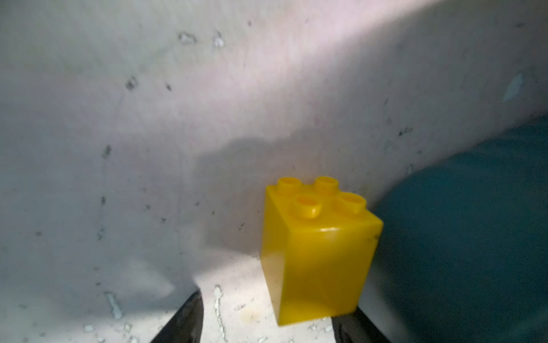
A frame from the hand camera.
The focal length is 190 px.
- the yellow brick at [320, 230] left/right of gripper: Right
